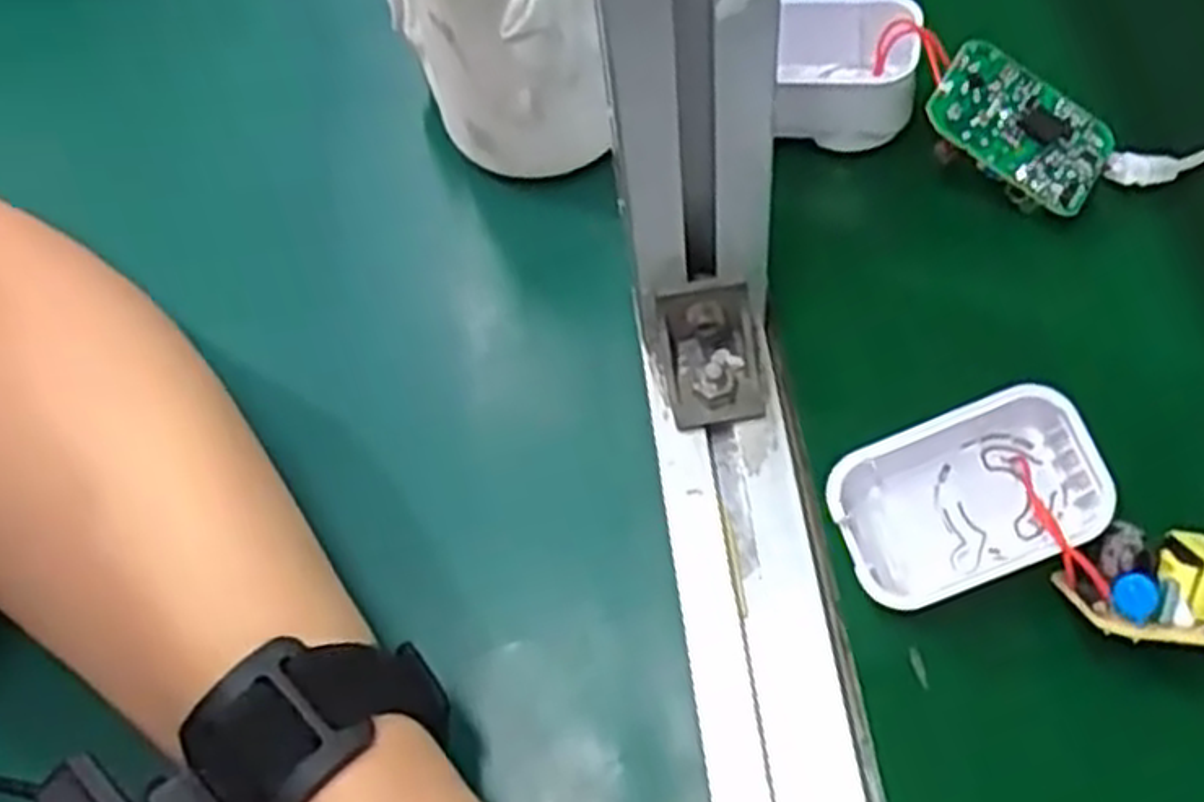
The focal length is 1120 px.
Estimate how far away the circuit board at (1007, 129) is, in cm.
37.8
